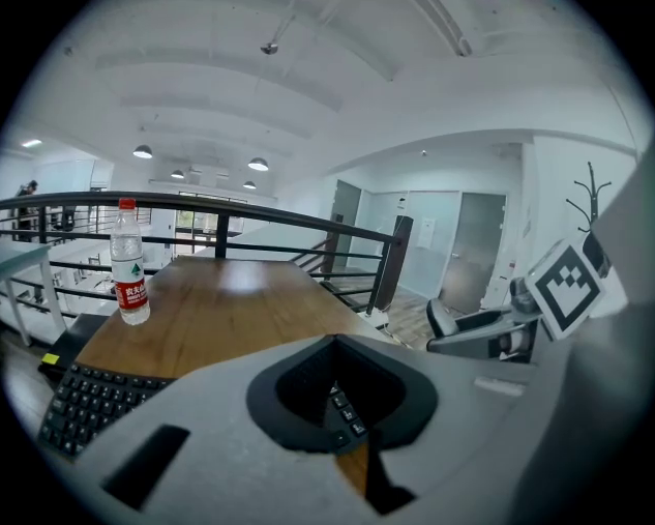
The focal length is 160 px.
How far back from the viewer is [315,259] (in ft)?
8.867

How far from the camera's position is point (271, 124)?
3.124 meters

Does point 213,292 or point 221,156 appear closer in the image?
point 213,292

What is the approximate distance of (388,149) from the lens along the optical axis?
1.663 metres

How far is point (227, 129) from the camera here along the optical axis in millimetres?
3160

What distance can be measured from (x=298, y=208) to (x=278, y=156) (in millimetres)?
2167

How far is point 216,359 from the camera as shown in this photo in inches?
7.49

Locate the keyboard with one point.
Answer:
[89, 398]

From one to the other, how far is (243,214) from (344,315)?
731mm

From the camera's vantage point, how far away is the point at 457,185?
2402 millimetres

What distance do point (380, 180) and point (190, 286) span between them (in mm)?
4667

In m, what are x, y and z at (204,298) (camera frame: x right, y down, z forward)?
(-0.316, 0.093, 0.339)

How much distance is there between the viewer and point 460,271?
247.1 cm

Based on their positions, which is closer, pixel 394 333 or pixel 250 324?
pixel 250 324

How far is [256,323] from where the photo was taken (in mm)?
308

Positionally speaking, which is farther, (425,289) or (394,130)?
(425,289)

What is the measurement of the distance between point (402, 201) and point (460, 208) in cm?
211.0

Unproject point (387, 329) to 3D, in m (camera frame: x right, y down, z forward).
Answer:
(0.673, 0.760, 1.617)
